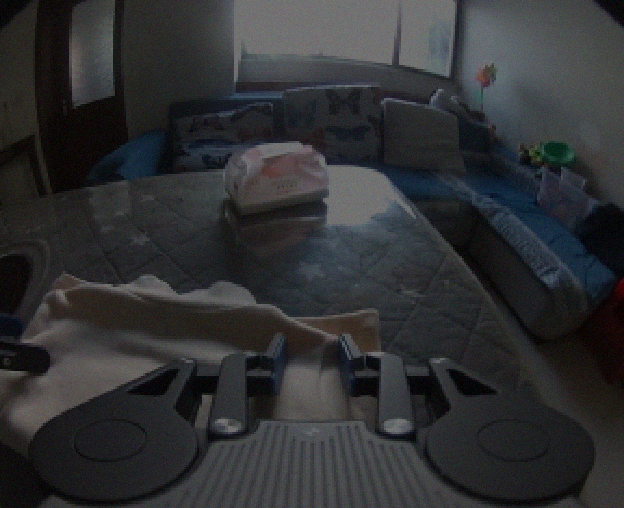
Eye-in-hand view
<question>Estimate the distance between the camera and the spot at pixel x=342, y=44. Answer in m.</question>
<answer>About 2.02m from the camera.</answer>
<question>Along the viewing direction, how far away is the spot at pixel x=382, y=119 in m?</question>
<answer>Around 1.63m.</answer>
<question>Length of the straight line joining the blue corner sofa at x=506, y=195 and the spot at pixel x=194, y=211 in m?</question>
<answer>The distance is about 1.76m.</answer>
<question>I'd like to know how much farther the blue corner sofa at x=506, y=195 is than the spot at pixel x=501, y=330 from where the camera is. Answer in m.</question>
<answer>The gap is 1.22m.</answer>
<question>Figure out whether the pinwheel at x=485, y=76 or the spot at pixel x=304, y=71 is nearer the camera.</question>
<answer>The pinwheel at x=485, y=76, I think.</answer>
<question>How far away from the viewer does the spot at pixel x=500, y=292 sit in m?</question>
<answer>Its depth is about 1.24m.</answer>
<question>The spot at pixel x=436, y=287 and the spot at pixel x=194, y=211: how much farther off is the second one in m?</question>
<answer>It's 0.10m farther away.</answer>
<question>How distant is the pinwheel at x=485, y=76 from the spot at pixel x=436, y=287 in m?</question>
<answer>2.37m or so.</answer>
